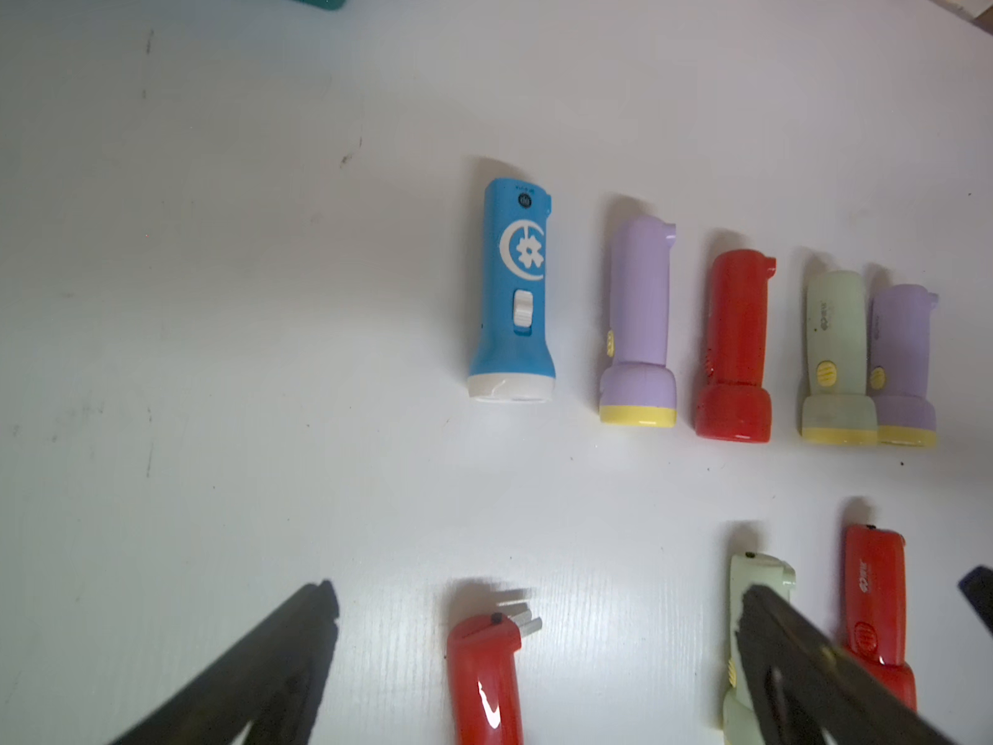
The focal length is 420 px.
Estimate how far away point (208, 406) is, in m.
0.205
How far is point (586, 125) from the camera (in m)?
0.278
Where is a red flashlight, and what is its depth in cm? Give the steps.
Pixel: (735, 401)
Edges: (731, 440), (747, 249)
Size in pixels = √((747 − 731)² + (440 − 249)²) = 192 px
Actual size ≈ 12.0 cm
Depth = focal length × actual size ÷ size in pixels = 420 × 12.0 ÷ 192 = 26.2 cm
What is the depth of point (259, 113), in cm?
21.7
